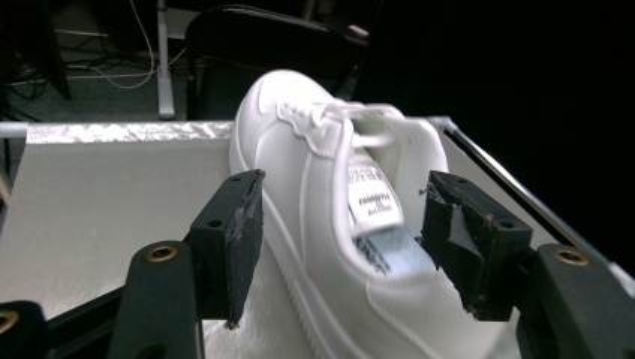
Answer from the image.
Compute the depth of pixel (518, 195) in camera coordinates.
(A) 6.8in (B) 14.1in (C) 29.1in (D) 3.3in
B
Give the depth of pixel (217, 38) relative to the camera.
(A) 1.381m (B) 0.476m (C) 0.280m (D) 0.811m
D
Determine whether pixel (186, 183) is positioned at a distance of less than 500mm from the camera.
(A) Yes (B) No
A
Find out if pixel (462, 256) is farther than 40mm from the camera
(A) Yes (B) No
A
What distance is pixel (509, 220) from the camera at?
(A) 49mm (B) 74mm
B
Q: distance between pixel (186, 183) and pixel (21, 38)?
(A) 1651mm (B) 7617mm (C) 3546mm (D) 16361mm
A
